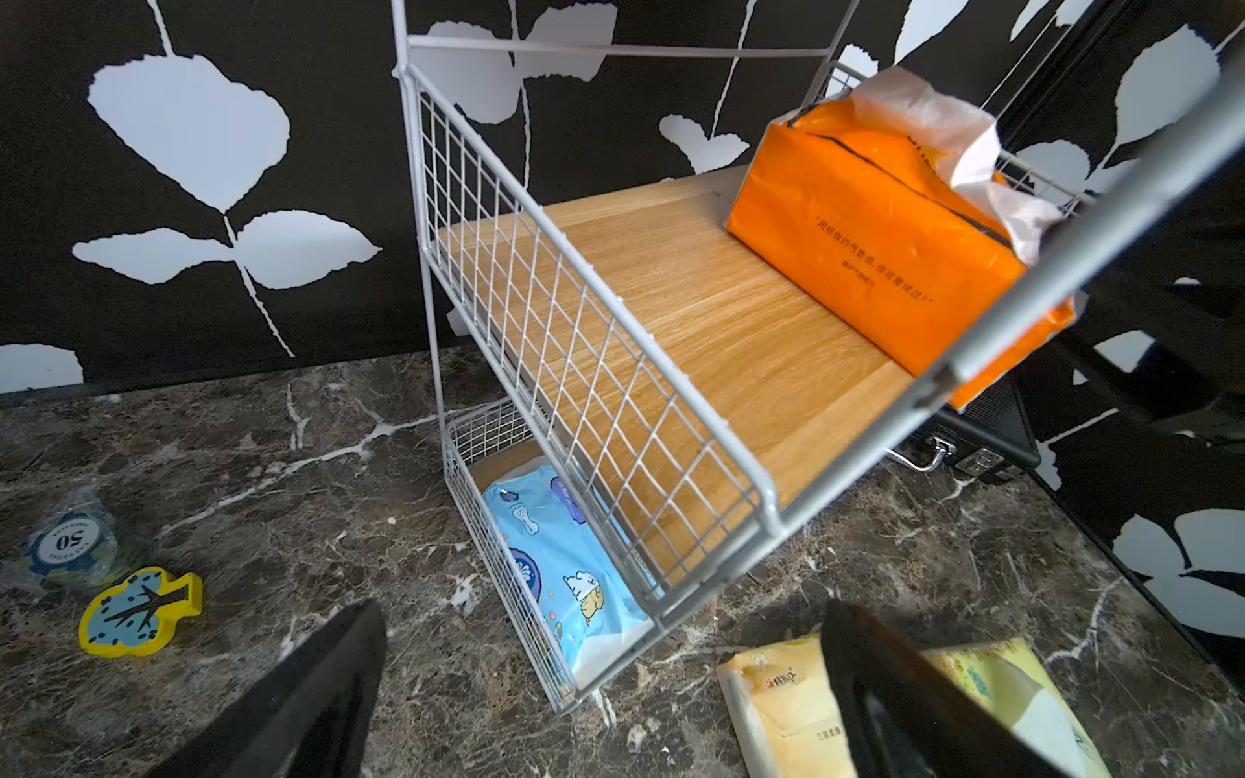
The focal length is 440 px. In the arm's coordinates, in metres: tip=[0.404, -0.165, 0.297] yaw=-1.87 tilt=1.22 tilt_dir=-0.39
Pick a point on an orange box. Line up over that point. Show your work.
Orange box: at (849, 214)
Spot straight below the gripper: (519, 744)
Gap right in the picture ≈ 0.118 m
Gap up in the picture ≈ 0.174 m
Picture right, in the arm's axes = (cos(yaw), sin(yaw)) = (cos(-1.87), sin(-1.87)) = (-0.295, -0.956)
Picture up, in the arm's axes = (-sin(yaw), cos(yaw)) = (0.956, -0.295)
Move = gap right × picture right + gap up × picture up = 0.118 × (-0.295, -0.956) + 0.174 × (0.956, -0.295) = (0.132, -0.164) m
Goal = tip + move = (0.404, -0.165) + (0.132, -0.164) = (0.536, -0.329) m
Distance to move = √(0.132² + (-0.164)²) = 0.211 m
Lined up before the move (within 0.02 m)? 0.211 ≥ 0.02, so no
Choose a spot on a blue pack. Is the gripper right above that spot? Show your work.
Blue pack: at (590, 606)
Spot straight below the gripper: (519, 744)
Gap right in the picture ≈ 0.035 m
Gap up in the picture ≈ 0.067 m
Picture right, in the arm's axes = (cos(yaw), sin(yaw)) = (cos(-1.87), sin(-1.87)) = (-0.295, -0.956)
Picture up, in the arm's axes = (-sin(yaw), cos(yaw)) = (0.956, -0.295)
Move = gap right × picture right + gap up × picture up = 0.035 × (-0.295, -0.956) + 0.067 × (0.956, -0.295) = (0.054, -0.053) m
Goal = tip + move = (0.404, -0.165) + (0.054, -0.053) = (0.458, -0.218) m
Distance to move = √(0.054² + (-0.053)²) = 0.076 m
Lined up (within 0.02 m)? 0.076 ≥ 0.02, so no
